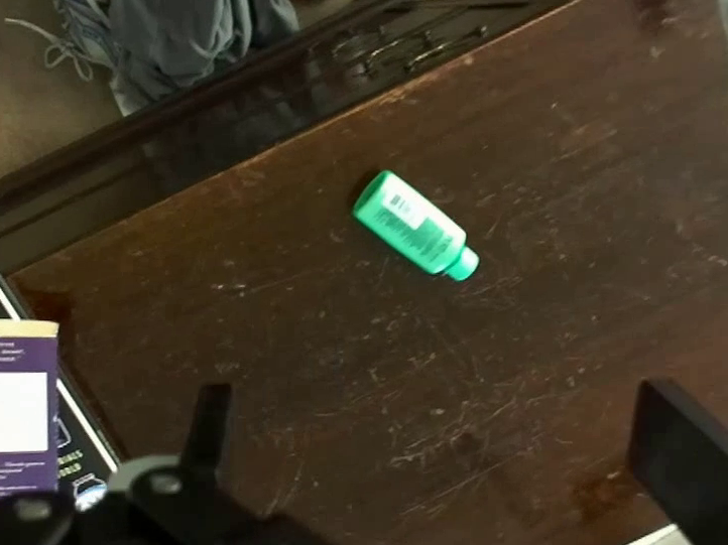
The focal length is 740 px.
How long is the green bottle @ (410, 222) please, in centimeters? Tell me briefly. Judging from the image, the green bottle @ (410, 222) is about 8.8 cm long.
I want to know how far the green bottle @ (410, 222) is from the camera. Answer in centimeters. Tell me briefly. The green bottle @ (410, 222) has a depth from the camera of 50.9 cm.
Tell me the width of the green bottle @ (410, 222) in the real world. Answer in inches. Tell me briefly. Side to side, the width of the green bottle @ (410, 222) is about 1.6 in.
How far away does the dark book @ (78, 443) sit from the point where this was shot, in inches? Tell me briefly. In this image, the depth of the dark book @ (78, 443) is roughly 21.5 in.
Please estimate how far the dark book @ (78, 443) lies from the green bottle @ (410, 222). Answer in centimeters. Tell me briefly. The straight-line distance between the dark book @ (78, 443) and the green bottle @ (410, 222) is 29.0 cm.
